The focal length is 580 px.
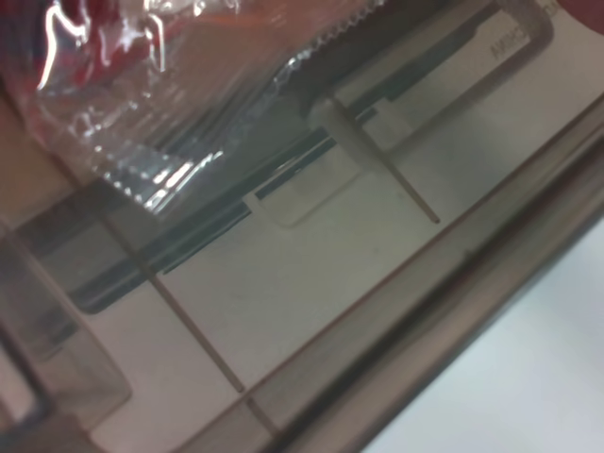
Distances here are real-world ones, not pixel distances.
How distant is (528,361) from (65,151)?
0.117 m

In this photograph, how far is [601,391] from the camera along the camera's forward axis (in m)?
0.146

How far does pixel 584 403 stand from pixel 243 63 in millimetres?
118

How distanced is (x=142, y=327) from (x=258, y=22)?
6.9cm

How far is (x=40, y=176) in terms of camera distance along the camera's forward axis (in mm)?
131

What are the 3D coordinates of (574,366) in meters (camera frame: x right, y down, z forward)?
(0.068, 0.033, 0.146)

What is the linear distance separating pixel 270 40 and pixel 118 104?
2.7 centimetres

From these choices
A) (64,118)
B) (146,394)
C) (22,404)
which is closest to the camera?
(22,404)

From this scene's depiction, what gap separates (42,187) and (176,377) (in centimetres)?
5.2

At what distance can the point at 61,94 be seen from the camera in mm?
85

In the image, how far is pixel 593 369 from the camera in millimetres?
147

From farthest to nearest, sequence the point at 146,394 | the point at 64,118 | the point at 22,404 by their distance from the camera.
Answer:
the point at 146,394 > the point at 64,118 > the point at 22,404

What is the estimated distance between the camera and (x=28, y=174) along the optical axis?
131mm

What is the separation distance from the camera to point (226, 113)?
91 millimetres

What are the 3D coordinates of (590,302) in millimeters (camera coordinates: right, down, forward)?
(74, 18, 150)

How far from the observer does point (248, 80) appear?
93 millimetres

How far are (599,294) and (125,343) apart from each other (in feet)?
0.387

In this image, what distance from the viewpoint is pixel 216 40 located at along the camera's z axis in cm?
9.4

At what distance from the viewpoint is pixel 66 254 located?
128 millimetres

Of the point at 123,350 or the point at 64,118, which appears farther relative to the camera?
the point at 123,350

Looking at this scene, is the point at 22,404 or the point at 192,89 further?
the point at 192,89

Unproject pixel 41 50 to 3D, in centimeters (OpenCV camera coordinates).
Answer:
(-3.8, -2.7, 8.6)

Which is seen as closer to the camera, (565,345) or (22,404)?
(22,404)
